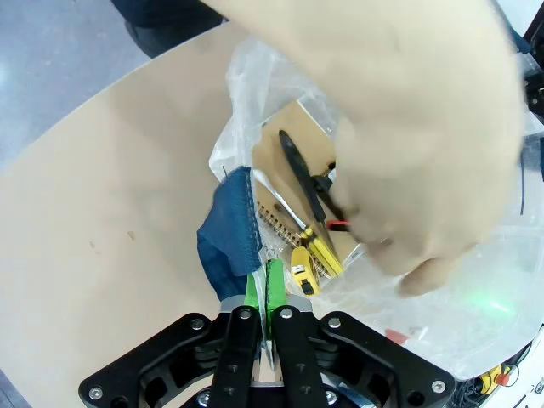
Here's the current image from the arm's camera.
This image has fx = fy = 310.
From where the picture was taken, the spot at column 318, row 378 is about 3.0 inches away.
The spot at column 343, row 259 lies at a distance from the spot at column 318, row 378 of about 12.4 inches.
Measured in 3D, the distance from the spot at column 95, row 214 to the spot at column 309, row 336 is 13.8 inches.
